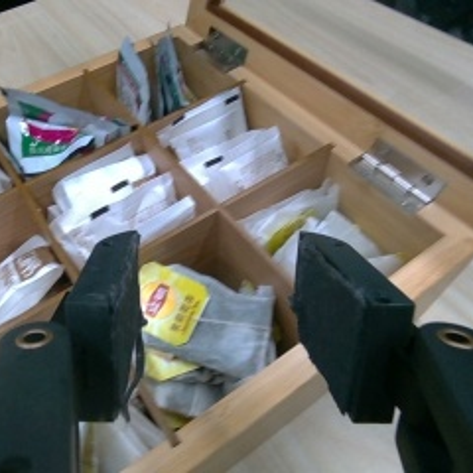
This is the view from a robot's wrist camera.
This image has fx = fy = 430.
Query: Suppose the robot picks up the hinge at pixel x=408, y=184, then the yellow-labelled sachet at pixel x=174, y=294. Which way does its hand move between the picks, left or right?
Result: left
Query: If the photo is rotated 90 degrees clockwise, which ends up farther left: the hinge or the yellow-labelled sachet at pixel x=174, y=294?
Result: the yellow-labelled sachet
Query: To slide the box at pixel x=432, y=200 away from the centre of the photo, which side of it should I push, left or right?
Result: left
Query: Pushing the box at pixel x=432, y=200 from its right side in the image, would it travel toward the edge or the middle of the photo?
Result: the middle
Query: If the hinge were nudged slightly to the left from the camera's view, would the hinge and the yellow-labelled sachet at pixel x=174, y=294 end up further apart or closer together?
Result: closer together
